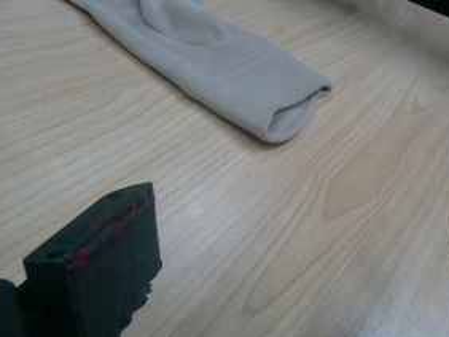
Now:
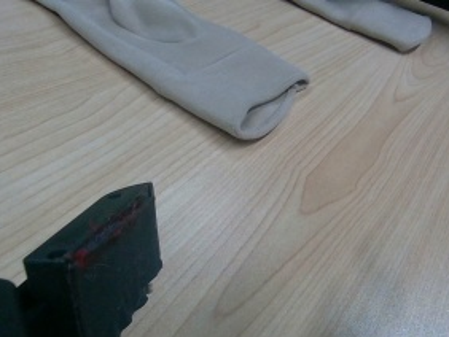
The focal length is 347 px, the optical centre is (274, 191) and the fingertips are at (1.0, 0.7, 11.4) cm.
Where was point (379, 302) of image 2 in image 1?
[402, 307]
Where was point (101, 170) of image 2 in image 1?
[132, 166]
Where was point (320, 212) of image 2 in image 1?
[344, 216]
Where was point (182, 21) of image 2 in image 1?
[209, 24]
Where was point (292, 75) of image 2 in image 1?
[315, 81]
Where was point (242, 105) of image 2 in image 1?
[268, 109]
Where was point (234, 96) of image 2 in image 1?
[260, 99]
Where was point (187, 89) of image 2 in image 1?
[214, 91]
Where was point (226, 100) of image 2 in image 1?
[253, 103]
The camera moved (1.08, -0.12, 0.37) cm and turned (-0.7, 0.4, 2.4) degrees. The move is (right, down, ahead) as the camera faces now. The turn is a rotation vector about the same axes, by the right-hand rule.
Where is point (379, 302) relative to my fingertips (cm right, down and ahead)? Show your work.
Same point in image 1: (402, 307)
Lens distortion: small
Corrected for the turn = (402, 307) rotated by (0.7, -0.4, -2.4) degrees = (403, 297)
Disparity in x = 403 - 379 = 24 px
Pixels from centre = 403 - 274 = 129 px
Depth = (focal length · move right - pixels from centre · move ahead) / disparity = (347 · 1.08 - 129 · 0.37) / 24 = (374.76 - 47.73) / 24 = 327.03 / 24 = 13.6 cm
Right of the camera = (x - centre x) · depth / focal length = (379 - 274) · 13.6 / 347 = 4.1 cm
Down from the camera = (y - centre y) · depth / focal length = (302 - 191) · 13.6 / 347 = 4.4 cm
Offset = (right, down, depth) - fingertips = (4.1, 4.4, 13.6) - (1.0, 0.7, 11.4) = (3.1, 3.7, 2.2) cm
Would closing now pinch that exact spot? no
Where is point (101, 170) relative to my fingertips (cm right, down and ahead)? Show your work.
Same point in image 1: (132, 166)
Lens distortion: small
Corrected for the turn = (132, 166) rotated by (0.7, -0.4, -2.4) degrees = (128, 168)
Disparity in x = 128 - 101 = 27 px
Pixels from centre = 128 - 274 = -146 px
Depth = (focal length · move right - pixels from centre · move ahead) / disparity = (347 · 1.08 - (-146) · 0.37) / 27 = (374.76 - (-54.02)) / 27 = 428.78 / 27 = 15.9 cm
Right of the camera = (x - centre x) · depth / focal length = (101 - 274) · 15.9 / 347 = -7.9 cm
Down from the camera = (y - centre y) · depth / focal length = (170 - 191) · 15.9 / 347 = -1.0 cm
Offset = (right, down, depth) - fingertips = (-7.9, -1.0, 15.9) - (1.0, 0.7, 11.4) = (-8.9, -1.7, 4.5) cm
Would closing now pinch that exact spot? no
